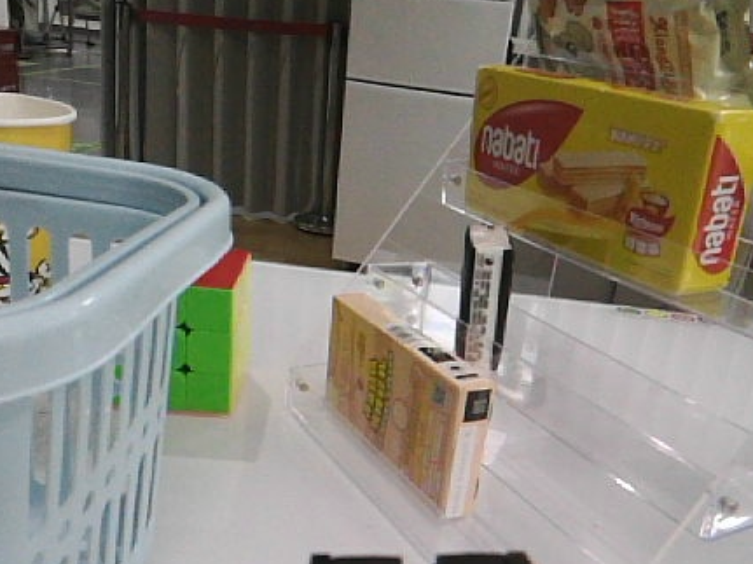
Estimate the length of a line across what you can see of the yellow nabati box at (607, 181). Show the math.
True size ~ 9.1 cm
Edge pixels: (594, 261), (624, 89)
Size in the image = sqrt((624 - 594)**2 + (261 - 89)**2) = 175 px
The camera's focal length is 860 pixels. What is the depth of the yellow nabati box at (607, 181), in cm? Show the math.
Depth = focal length * true size / size in the image = 860 * 9.1 / 175 = 44.7 cm
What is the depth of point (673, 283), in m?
0.44
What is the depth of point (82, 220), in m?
0.39
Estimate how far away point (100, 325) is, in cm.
23.1
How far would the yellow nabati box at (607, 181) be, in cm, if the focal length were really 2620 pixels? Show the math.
Depth = focal length * true size / size in the image = 2620 * 9.1 / 175 = 136.2 cm
